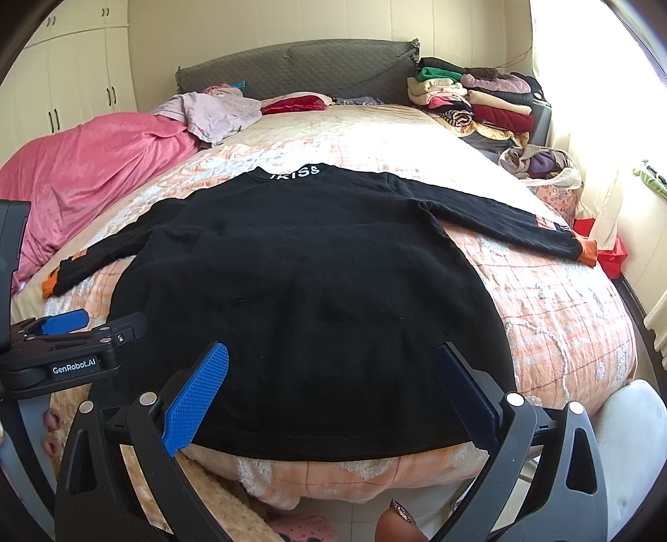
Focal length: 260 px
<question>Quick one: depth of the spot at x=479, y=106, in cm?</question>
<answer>123.3</answer>
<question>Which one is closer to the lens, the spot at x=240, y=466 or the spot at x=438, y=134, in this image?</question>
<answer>spot at x=240, y=466</answer>
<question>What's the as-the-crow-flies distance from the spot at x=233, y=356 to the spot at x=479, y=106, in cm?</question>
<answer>190.8</answer>
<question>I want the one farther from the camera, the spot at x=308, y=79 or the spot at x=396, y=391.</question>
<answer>spot at x=308, y=79</answer>
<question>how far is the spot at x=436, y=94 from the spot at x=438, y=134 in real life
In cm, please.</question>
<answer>87.7</answer>
